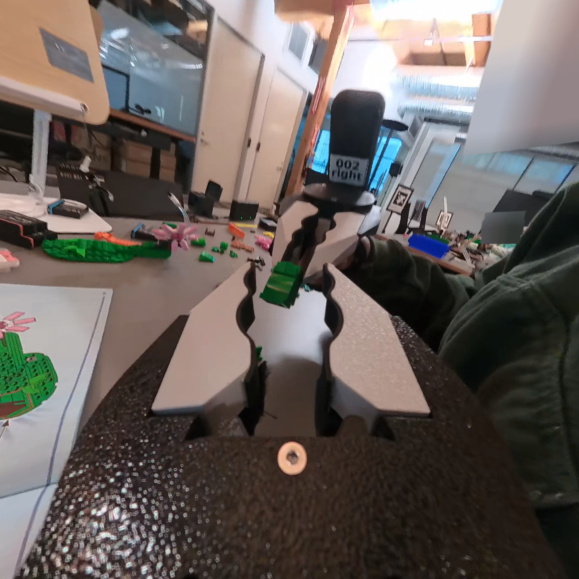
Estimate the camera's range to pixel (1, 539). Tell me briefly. Around 98mm.
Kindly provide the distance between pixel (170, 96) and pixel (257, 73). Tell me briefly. Around 1594mm.
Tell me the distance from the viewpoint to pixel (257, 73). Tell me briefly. Somewhere near 4028mm.
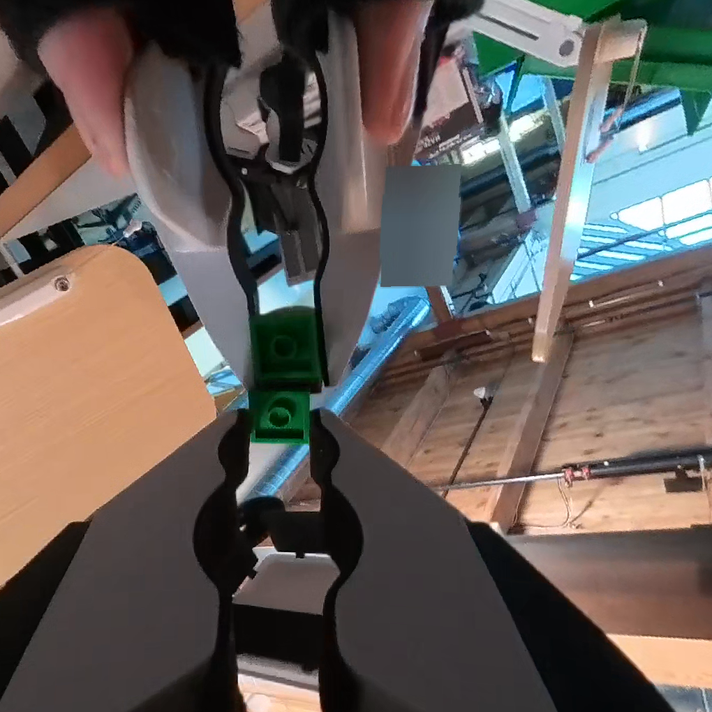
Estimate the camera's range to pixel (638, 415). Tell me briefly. Around 4701mm.
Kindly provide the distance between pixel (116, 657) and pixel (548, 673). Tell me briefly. Around 55mm.
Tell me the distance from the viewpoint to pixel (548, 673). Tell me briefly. Somewhere near 67mm.
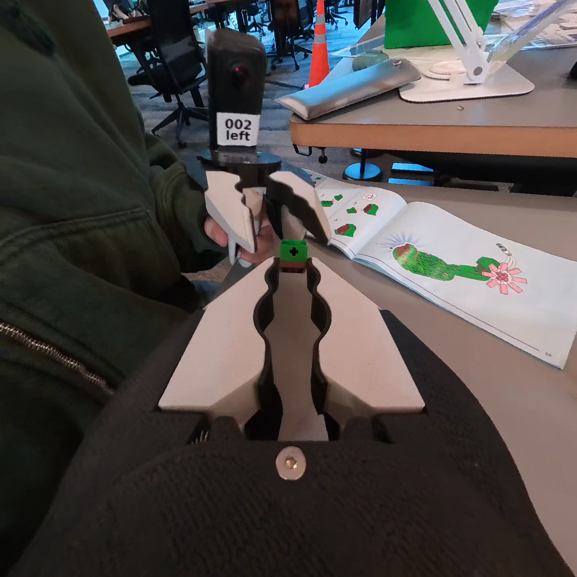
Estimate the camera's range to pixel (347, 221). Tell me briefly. Around 323mm.
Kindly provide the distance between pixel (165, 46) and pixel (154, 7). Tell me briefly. Around 212mm.
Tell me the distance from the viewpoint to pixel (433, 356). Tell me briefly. Somewhere near 77mm.
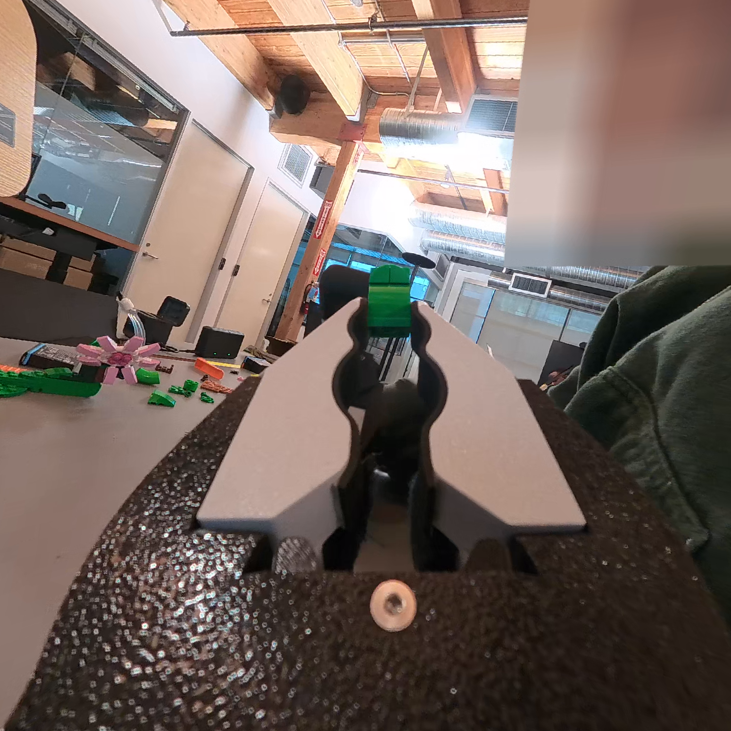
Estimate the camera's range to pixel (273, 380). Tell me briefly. Around 95mm.
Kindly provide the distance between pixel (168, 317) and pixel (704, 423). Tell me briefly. Around 783mm.
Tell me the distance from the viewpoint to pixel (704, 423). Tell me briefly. Somewhere near 189mm.
